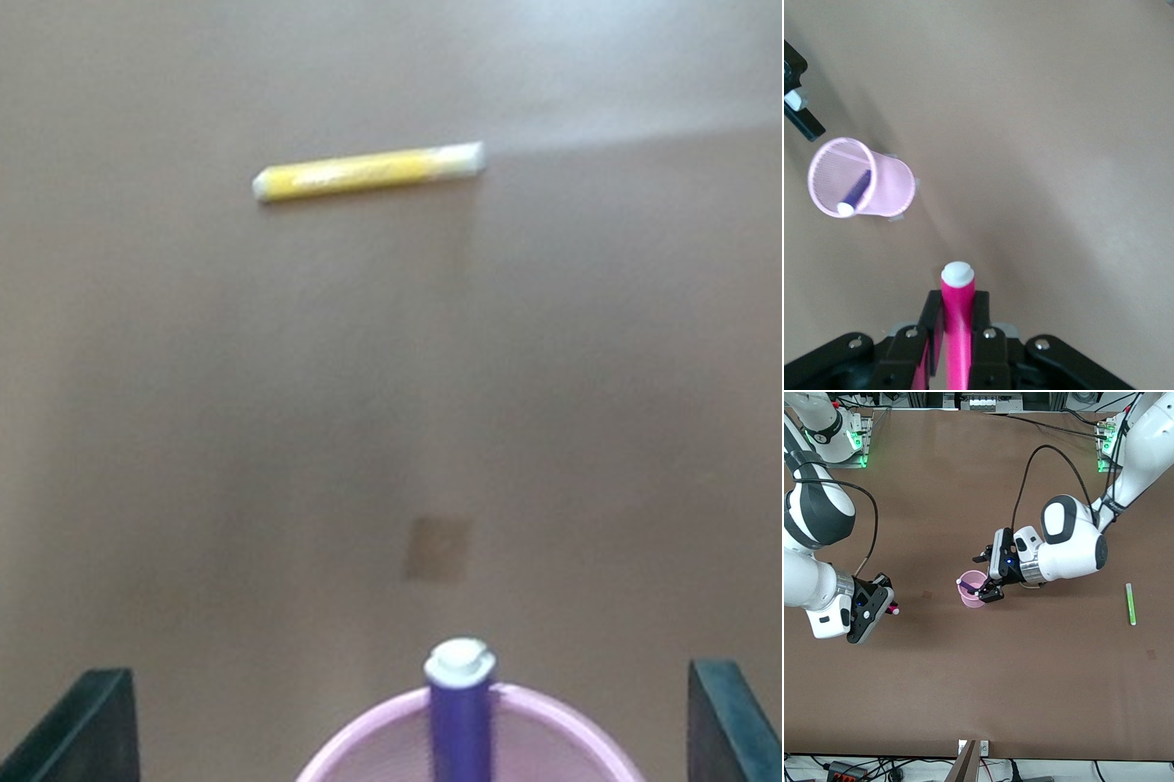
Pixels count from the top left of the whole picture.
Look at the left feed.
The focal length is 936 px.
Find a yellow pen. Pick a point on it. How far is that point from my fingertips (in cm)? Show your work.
Where the fingertips would meet: pixel (415, 683), depth ≈ 16.4 cm
Yellow pen: pixel (371, 174), depth ≈ 56.0 cm
Forward = object depth - fingertip depth = 56.0 - 16.4 = 39.6 cm
Right of the fingertips ≈ -5.1 cm
Down from the fingertips ≈ -15.6 cm
Distance = sqrt(forward^2 + right^2 + down^2) = sqrt(39.6^2 + (-5.1)^2 + (-15.6)^2) = 42.9 cm
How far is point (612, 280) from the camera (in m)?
0.487
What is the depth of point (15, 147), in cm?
61.6
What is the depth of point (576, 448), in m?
0.407
